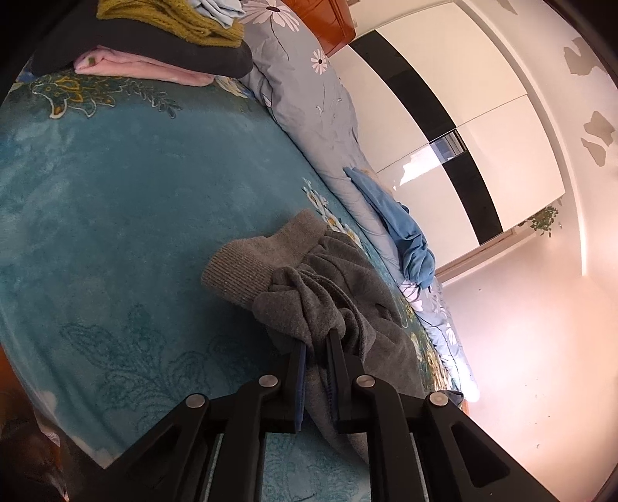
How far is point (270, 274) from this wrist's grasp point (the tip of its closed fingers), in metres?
0.041

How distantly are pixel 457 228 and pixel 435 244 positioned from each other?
0.258 meters

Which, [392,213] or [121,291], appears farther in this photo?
[392,213]

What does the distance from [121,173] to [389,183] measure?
75.55 inches

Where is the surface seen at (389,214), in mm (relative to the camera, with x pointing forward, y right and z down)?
(649, 222, -165)

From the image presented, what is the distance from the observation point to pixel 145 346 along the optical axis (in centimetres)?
11.5

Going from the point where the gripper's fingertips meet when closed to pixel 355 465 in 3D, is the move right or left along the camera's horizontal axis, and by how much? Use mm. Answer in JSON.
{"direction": "right", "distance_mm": 49}

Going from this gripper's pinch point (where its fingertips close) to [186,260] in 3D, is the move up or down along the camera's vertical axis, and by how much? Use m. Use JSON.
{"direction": "up", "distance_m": 0.044}

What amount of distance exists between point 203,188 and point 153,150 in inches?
2.85

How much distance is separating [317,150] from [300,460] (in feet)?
2.025

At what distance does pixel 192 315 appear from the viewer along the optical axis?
0.155 metres

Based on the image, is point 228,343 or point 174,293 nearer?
point 174,293

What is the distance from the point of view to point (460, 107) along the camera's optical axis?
4.179 ft

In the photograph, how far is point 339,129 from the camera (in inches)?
44.90

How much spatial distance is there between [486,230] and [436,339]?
1615mm

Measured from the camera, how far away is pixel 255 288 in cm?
12.9

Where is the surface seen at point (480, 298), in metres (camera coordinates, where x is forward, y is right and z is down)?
(2.627, 2.273, 0.360)

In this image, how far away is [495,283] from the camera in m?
2.578

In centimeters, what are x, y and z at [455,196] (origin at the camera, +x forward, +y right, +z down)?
(166.2, 119.9, -62.8)

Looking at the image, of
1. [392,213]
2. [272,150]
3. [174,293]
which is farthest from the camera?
[392,213]

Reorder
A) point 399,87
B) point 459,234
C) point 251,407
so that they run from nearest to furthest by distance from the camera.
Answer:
point 251,407 → point 399,87 → point 459,234

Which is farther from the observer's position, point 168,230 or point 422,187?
point 422,187

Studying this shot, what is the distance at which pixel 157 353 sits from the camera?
0.119m

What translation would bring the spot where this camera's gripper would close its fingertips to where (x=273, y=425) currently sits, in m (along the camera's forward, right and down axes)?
(-0.067, -0.012, 0.014)

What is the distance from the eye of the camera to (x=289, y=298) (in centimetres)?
11.6

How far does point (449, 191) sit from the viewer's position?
65.41 inches

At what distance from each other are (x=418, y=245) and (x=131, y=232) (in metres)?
0.681
